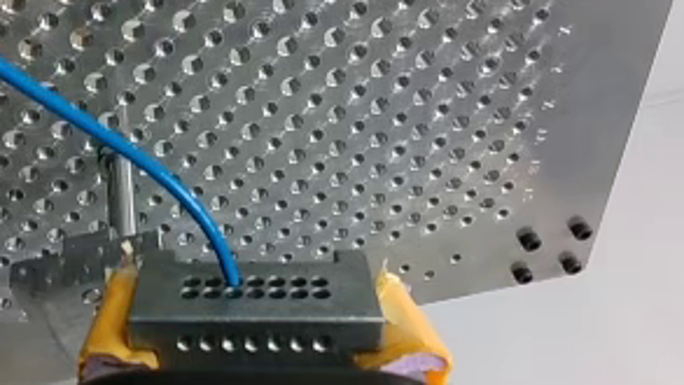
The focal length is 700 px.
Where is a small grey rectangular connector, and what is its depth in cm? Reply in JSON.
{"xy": [299, 318], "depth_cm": 11.9}
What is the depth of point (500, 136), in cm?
34.8
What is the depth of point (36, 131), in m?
0.30
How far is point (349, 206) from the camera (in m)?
0.36
